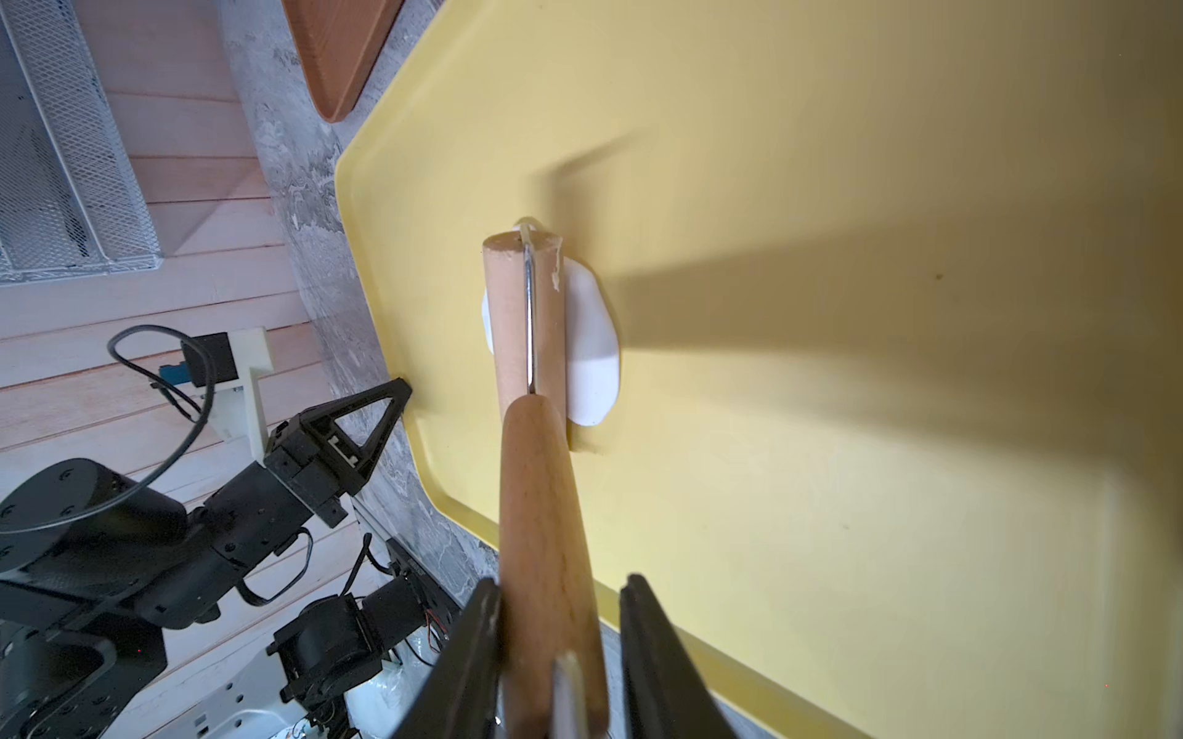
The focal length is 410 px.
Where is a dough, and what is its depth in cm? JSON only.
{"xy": [593, 358], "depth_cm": 17.4}
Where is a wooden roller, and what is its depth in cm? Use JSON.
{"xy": [505, 321], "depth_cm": 15.4}
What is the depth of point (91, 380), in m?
0.538
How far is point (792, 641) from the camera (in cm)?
14.6
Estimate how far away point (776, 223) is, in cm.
11.1
